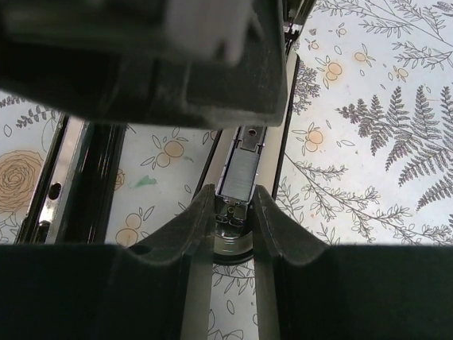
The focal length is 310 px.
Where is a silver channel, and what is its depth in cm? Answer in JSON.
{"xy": [52, 213], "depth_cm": 15.6}
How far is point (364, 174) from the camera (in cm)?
20.3
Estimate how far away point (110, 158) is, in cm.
19.0
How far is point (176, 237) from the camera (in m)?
0.08
